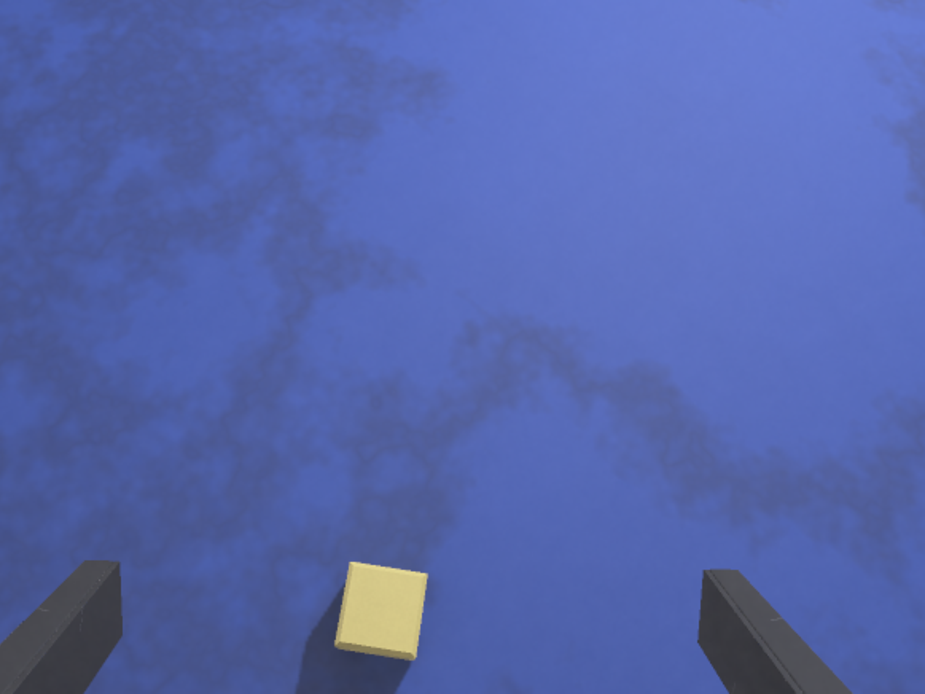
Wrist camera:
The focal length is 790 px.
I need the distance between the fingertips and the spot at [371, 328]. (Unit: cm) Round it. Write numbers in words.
thirteen centimetres

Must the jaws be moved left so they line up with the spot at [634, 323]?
no

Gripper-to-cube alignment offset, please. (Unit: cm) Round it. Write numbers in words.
one centimetre left, four centimetres down

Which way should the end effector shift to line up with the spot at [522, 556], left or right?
right

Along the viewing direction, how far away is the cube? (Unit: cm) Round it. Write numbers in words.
twenty centimetres

